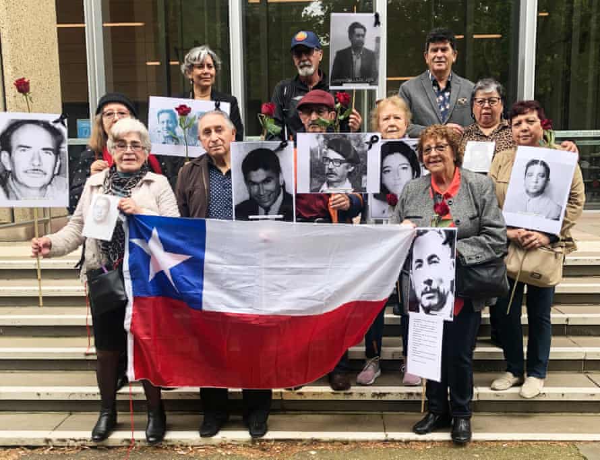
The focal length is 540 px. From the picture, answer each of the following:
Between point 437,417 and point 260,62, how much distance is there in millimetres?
7503

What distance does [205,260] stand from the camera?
3.45 metres

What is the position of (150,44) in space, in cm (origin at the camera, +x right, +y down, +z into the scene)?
(-303, -377, 1096)

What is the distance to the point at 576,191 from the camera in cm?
362

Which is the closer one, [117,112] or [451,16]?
[117,112]

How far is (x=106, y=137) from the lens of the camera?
13.1 feet

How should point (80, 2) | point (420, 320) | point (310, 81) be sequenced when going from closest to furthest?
point (420, 320)
point (310, 81)
point (80, 2)

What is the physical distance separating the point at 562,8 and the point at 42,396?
10.3 m

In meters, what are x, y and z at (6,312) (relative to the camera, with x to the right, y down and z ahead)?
(-2.81, 0.79, 5.17)

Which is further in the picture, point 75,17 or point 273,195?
point 75,17

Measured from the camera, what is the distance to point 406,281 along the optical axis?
3580 mm

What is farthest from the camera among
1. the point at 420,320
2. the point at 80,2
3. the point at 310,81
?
the point at 80,2

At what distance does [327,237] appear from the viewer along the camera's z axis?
11.5ft

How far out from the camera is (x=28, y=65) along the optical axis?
728 centimetres

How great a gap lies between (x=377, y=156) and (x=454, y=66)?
7.58 m

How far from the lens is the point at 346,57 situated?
454cm

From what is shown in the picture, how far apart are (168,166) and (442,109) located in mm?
2355

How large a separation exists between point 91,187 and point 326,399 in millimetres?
2234

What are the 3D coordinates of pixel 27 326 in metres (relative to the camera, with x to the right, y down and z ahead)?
(-2.50, 0.88, 4.95)

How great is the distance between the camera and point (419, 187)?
3.49 metres

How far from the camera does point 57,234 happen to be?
11.3 ft

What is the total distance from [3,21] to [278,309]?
6.00 m
